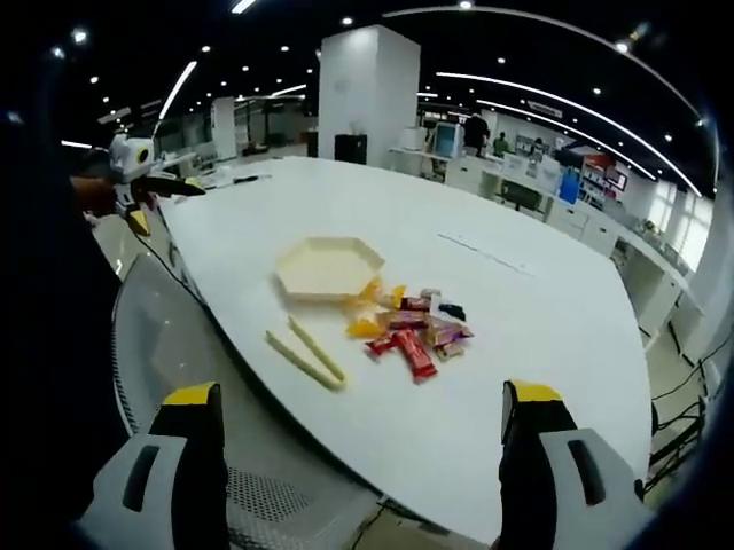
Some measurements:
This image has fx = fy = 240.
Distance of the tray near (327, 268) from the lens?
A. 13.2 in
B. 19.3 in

B

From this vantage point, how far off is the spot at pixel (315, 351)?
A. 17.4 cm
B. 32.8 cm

B

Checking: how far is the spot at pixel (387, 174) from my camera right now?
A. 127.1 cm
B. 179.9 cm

A

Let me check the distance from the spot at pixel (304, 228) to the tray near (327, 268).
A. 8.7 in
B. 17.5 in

A

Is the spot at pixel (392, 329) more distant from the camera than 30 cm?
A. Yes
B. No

A

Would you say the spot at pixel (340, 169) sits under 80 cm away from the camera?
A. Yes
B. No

B

